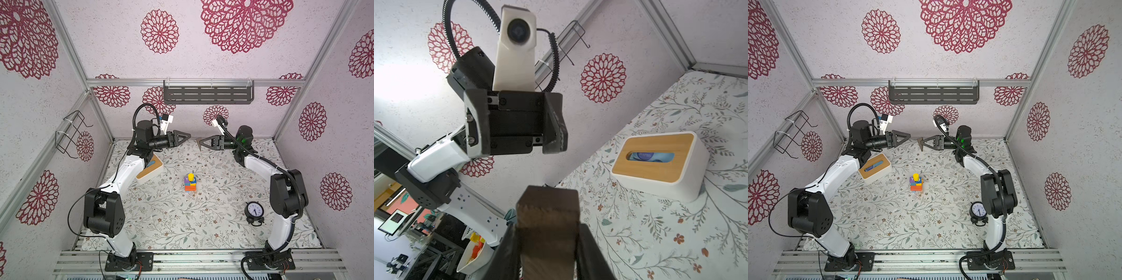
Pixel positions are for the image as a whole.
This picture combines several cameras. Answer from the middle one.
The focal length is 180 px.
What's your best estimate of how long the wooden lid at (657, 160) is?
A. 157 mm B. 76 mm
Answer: A.
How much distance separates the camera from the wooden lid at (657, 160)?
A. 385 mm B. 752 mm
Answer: A.
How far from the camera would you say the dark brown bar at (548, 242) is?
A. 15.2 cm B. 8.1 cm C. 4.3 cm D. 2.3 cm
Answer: B.
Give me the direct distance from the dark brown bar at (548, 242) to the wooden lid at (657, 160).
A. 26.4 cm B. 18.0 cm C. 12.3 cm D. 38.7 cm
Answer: D.
